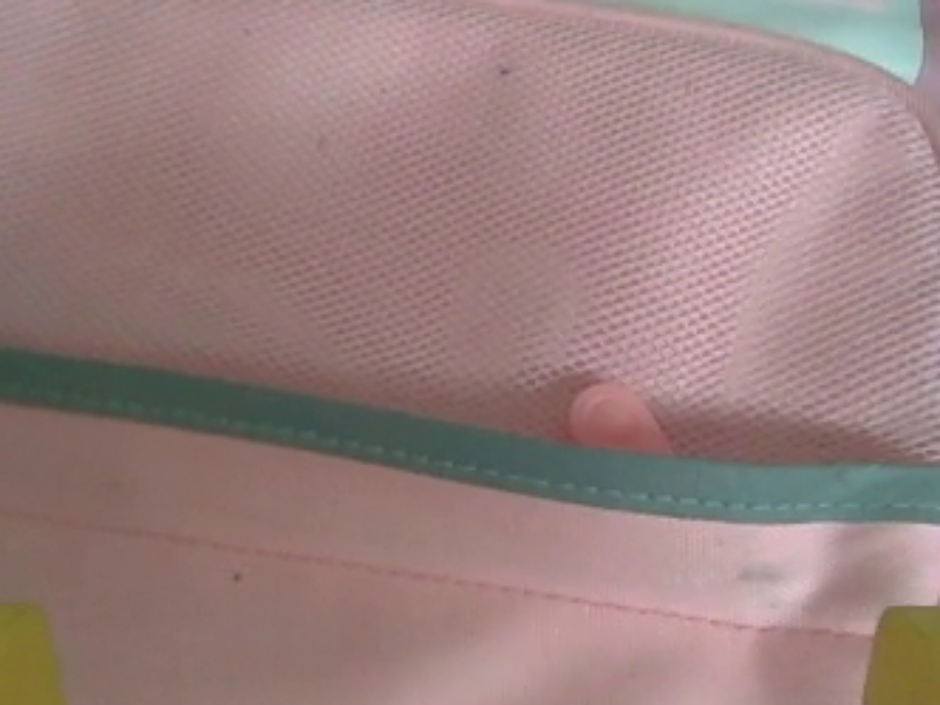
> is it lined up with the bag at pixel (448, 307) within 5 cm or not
yes
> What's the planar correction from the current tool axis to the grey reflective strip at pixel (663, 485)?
right: 3.2 cm, down: 3.9 cm
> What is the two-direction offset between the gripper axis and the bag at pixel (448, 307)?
left: 0.2 cm, down: 2.4 cm
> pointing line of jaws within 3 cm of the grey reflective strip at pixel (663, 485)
no
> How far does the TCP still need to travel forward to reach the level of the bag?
10.3 cm
